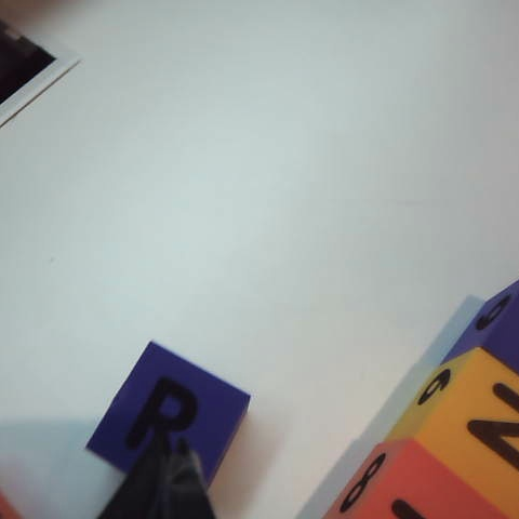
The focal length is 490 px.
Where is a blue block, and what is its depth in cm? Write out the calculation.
Pixel: (169, 394)
Opposite edges: (117, 394), (224, 453)
Size in pixels = √((224 − 117)² + (453 − 394)²) = 122 px
Real size ≈ 5.0 cm
Distance from the camera = focal length × real size ÷ size in pixels = 490 × 5.0 ÷ 122 = 20.1 cm
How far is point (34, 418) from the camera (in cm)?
25.3
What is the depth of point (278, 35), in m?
0.358
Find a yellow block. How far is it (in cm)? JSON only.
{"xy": [477, 415], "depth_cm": 19.9}
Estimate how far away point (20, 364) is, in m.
0.265
